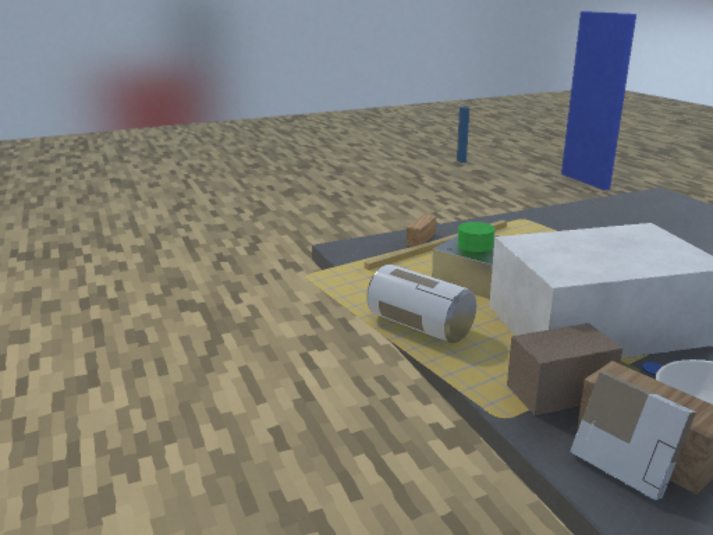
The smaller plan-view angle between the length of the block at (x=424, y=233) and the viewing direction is 28°.
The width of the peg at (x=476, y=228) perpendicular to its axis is 0.050 metres.
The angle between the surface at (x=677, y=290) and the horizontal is 90°.
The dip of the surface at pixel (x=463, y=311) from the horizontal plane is 90°.
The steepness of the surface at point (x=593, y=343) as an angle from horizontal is 0°.
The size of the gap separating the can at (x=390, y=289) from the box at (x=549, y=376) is 0.087 metres.
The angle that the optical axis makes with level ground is 24°.
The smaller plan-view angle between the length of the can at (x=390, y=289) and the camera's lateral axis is 40°.
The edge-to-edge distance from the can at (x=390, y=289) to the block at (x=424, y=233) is 0.199 metres.
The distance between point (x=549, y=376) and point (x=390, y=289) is 0.228 metres.
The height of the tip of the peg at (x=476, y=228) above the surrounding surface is 0.026 metres.
